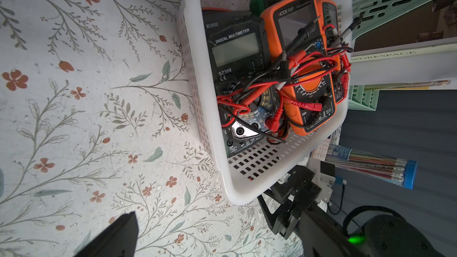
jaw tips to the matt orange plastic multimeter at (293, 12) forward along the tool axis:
0.196 m.
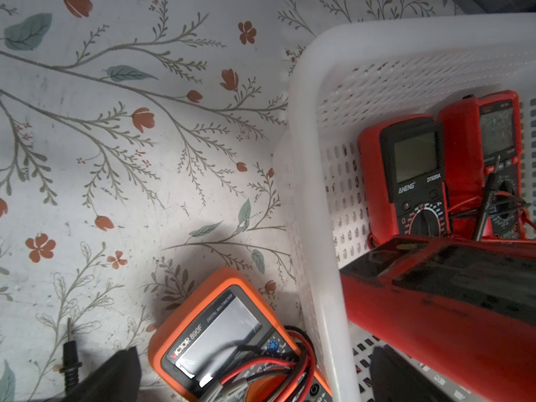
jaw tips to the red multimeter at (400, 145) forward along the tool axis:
0.165 m.
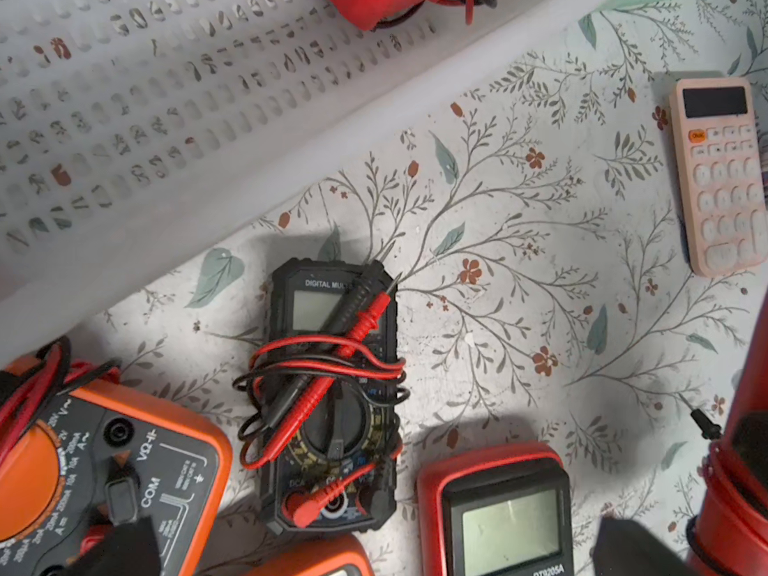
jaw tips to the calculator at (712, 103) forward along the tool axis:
0.310 m.
